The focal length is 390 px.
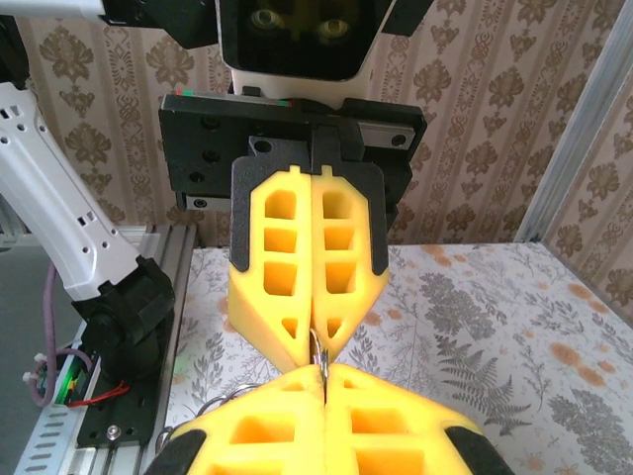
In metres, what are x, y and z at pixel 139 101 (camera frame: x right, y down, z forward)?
(-0.280, -0.212, 0.598)

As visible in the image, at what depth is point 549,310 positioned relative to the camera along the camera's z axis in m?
0.64

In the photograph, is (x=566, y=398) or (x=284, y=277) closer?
(x=284, y=277)

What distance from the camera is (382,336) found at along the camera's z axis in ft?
1.82

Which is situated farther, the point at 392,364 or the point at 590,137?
the point at 590,137

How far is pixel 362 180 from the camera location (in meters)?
0.13

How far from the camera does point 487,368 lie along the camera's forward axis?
20.69 inches

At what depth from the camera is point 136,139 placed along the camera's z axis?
63.0 centimetres

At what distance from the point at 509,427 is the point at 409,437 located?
0.49 metres

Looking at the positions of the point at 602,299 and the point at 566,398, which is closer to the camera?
the point at 566,398

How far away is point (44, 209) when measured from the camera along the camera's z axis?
1.101 ft

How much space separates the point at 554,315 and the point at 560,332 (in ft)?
0.12

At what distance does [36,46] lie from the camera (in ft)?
1.76

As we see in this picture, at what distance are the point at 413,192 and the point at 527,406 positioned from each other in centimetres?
43.1

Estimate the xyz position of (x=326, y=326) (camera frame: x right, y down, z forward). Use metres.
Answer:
(0.002, 0.026, 0.115)

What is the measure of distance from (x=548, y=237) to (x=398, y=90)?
0.49 metres

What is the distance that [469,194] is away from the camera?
804 mm
